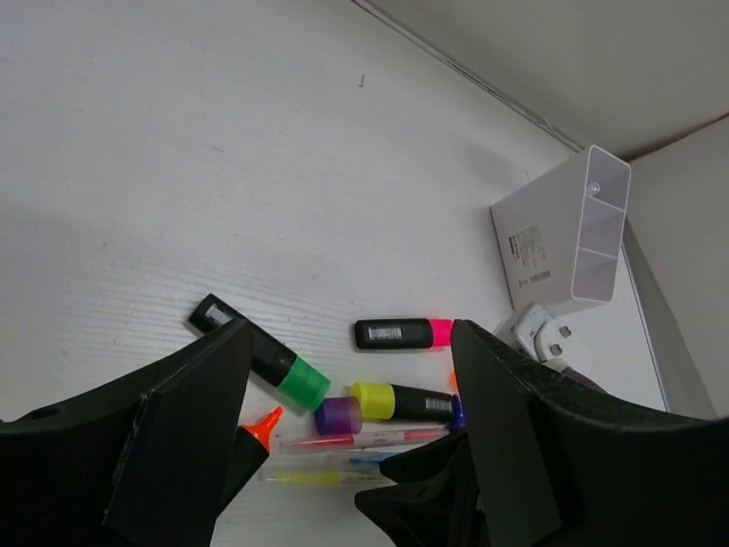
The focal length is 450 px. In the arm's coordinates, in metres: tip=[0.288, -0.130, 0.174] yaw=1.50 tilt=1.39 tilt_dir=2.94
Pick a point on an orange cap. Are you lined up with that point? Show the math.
Orange cap: at (262, 430)
Spot straight below the gripper: (197, 405)
Error right in the image ≈ 0.039 m
Error up in the image ≈ -0.012 m
Image right, in the arm's axes = (cos(yaw), sin(yaw)) = (cos(1.50), sin(1.50)) = (0.071, 0.997)
Image up, in the arm's axes = (-sin(yaw), cos(yaw)) = (-0.997, 0.071)
Move = error right * image right + error up * image up = 0.039 * (0.071, 0.997) + (-0.012) * (-0.997, 0.071) = (0.015, 0.038) m
Target = tip + move = (0.288, -0.130) + (0.015, 0.038) = (0.303, -0.092) m
Length of the move = sqrt(0.015^2 + 0.038^2) = 0.041 m
Lined up (within 0.02 m)? 0.041 >= 0.02, so no
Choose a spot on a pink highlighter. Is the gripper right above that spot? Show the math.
Pink highlighter: at (373, 333)
Spot straight below the gripper: (197, 405)
Error right in the image ≈ 0.125 m
Error up in the image ≈ 0.069 m
Image right, in the arm's axes = (cos(yaw), sin(yaw)) = (cos(1.50), sin(1.50)) = (0.071, 0.997)
Image up, in the arm's axes = (-sin(yaw), cos(yaw)) = (-0.997, 0.071)
Move = error right * image right + error up * image up = 0.125 * (0.071, 0.997) + 0.069 * (-0.997, 0.071) = (-0.060, 0.130) m
Target = tip + move = (0.288, -0.130) + (-0.060, 0.130) = (0.228, 0.000) m
Length of the move = sqrt((-0.060)^2 + 0.130^2) = 0.143 m
Lined up (within 0.02 m)? 0.143 >= 0.02, so no
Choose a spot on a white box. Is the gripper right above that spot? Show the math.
White box: at (560, 225)
Spot straight below the gripper: (197, 405)
Error right in the image ≈ 0.315 m
Error up in the image ≈ 0.204 m
Image right, in the arm's axes = (cos(yaw), sin(yaw)) = (cos(1.50), sin(1.50)) = (0.071, 0.997)
Image up, in the arm's axes = (-sin(yaw), cos(yaw)) = (-0.997, 0.071)
Move = error right * image right + error up * image up = 0.315 * (0.071, 0.997) + 0.204 * (-0.997, 0.071) = (-0.181, 0.329) m
Target = tip + move = (0.288, -0.130) + (-0.181, 0.329) = (0.107, 0.199) m
Length of the move = sqrt((-0.181)^2 + 0.329^2) = 0.376 m
Lined up (within 0.02 m)? 0.376 >= 0.02, so no
